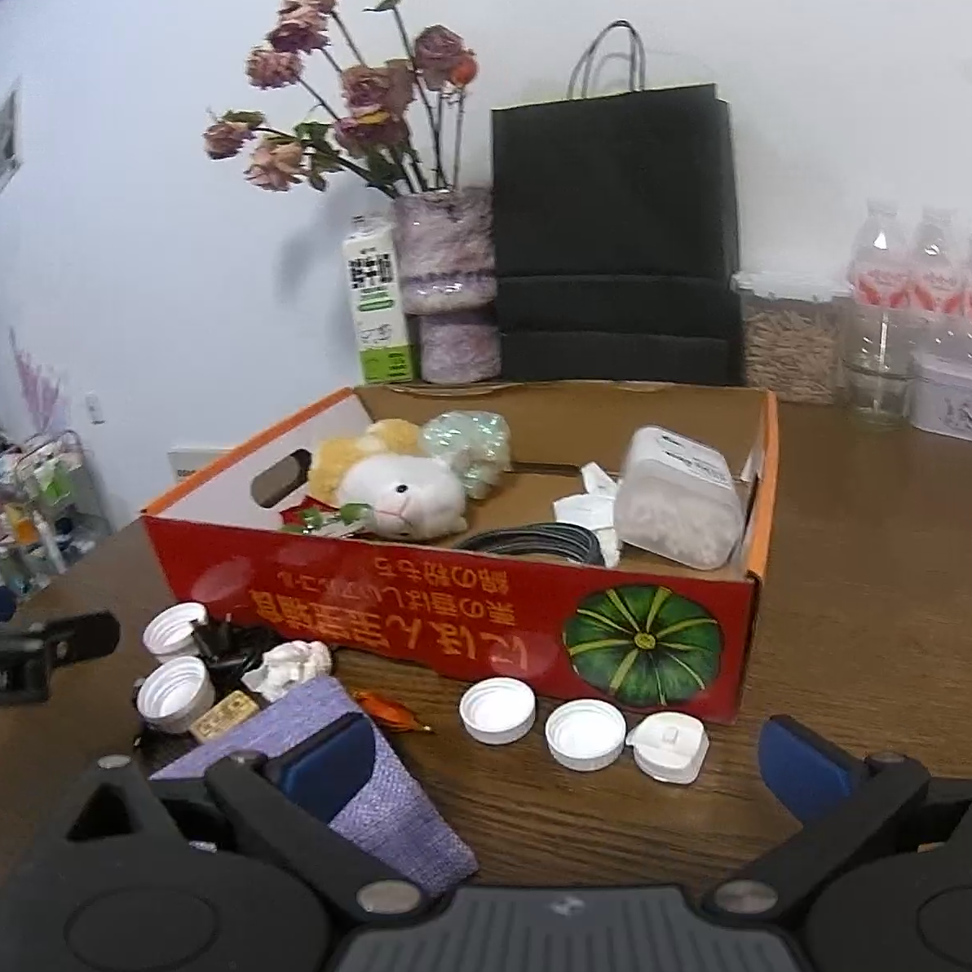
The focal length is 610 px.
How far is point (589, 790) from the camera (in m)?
0.213
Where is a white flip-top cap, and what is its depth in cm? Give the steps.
Position in the image: (671, 743)
Endpoints: (631, 732), (704, 758)
Apparent size = √((704 − 631)² + (758 − 732)²) = 77 px
Real size ≈ 2.9 cm
Depth = focal length × real size / apparent size = 610 × 2.9 / 77 = 23.0 cm
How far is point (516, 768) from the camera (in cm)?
22.3
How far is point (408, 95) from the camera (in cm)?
45.6
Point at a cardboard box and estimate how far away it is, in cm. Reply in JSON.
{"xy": [671, 643], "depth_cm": 21.4}
